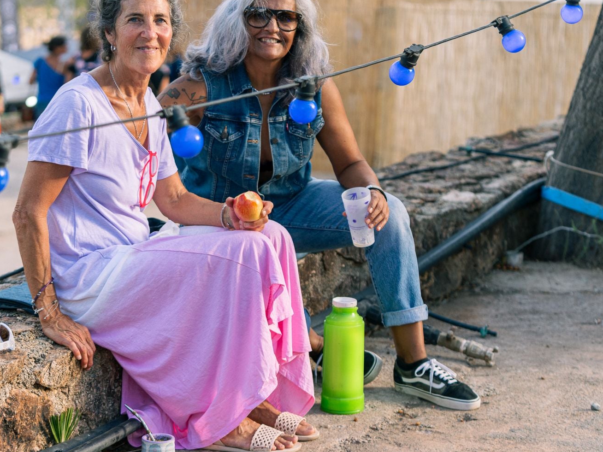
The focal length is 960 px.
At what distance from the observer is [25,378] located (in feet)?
8.76

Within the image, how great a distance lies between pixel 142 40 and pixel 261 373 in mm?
1100

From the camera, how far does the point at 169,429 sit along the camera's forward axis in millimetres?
3027

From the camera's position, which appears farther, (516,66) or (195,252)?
(516,66)

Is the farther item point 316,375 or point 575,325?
point 575,325

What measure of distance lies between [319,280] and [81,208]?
1.44 metres

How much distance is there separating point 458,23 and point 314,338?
27.4 ft

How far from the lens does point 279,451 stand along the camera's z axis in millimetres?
2959

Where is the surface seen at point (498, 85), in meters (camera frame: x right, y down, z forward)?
(2.36, -1.69, 11.65)

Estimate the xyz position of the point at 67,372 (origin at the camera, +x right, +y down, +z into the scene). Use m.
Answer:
(-0.69, 0.43, 2.81)

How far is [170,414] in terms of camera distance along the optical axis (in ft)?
9.82

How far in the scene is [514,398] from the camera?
3513mm

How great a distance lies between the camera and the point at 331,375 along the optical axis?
332 centimetres

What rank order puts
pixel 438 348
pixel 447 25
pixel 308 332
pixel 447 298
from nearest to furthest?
pixel 308 332, pixel 438 348, pixel 447 298, pixel 447 25

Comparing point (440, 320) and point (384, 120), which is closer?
point (440, 320)

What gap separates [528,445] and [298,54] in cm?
159

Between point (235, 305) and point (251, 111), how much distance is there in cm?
93

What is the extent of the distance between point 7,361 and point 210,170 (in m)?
1.23

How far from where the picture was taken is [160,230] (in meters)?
3.28

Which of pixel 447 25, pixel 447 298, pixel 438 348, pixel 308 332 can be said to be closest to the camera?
pixel 308 332

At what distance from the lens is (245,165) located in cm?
353

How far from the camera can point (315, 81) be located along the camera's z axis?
307 centimetres

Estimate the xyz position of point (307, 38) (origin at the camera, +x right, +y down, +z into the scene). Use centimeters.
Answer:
(2, -69, 353)
